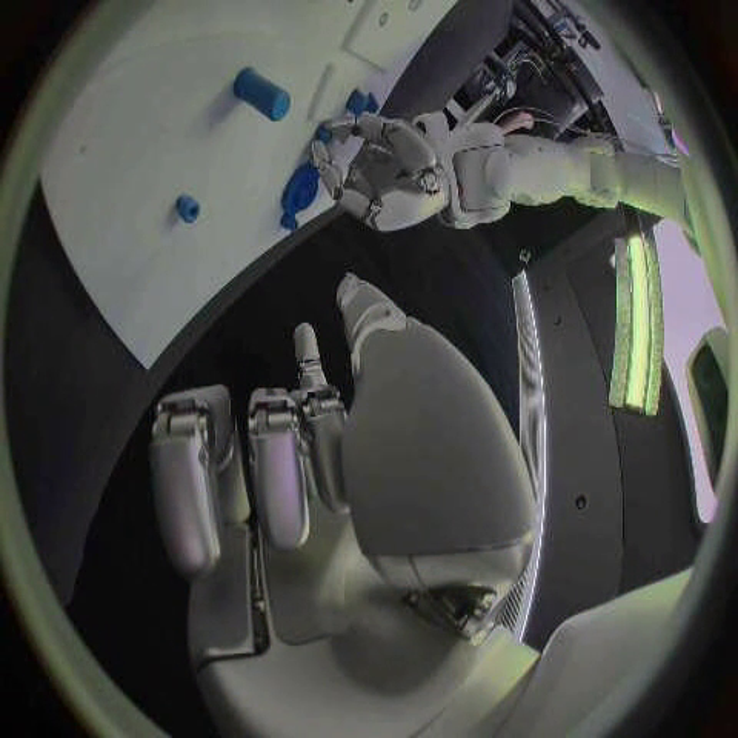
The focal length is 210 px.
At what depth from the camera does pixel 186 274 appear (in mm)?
151

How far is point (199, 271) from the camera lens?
0.545ft

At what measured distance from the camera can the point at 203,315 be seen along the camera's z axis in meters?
0.248

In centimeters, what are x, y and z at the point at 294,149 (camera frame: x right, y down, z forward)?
(-7.3, -18.8, 17.0)

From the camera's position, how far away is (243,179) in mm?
141

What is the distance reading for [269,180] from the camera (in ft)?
0.574

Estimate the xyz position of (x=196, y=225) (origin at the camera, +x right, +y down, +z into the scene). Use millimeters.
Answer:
(-139, -96, 125)

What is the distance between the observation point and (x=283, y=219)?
0.249m

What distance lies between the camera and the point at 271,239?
0.263 metres

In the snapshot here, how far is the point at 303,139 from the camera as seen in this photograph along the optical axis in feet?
0.549

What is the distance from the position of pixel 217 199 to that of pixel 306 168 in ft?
0.411

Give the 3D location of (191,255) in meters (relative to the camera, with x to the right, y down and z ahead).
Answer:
(-0.157, -0.083, 0.142)

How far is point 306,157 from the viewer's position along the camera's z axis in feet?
0.647

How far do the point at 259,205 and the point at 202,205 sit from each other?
3.29 inches
